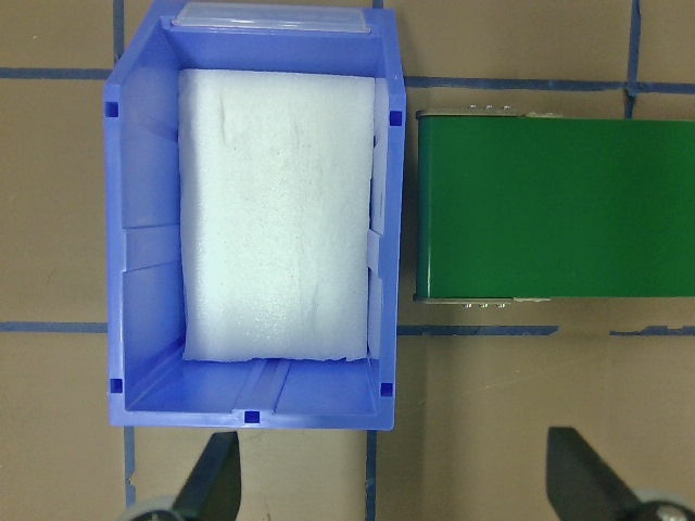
Compare the surface at (405, 47) with the surface at (482, 143): which one is closer to the camera?
a) the surface at (482, 143) b) the surface at (405, 47)
=> a
how far the surface at (365, 237) from the surface at (507, 41)
a) 10.5 centimeters b) 22.8 centimeters c) 15.5 centimeters
=> b
I want to know how far the surface at (507, 41) is from the camera.
a) 47.0 centimeters b) 90.0 centimeters
=> a
Could you estimate how far the surface at (228, 216) is from the camera?
a) 44.3 centimeters b) 79.2 centimeters
=> a
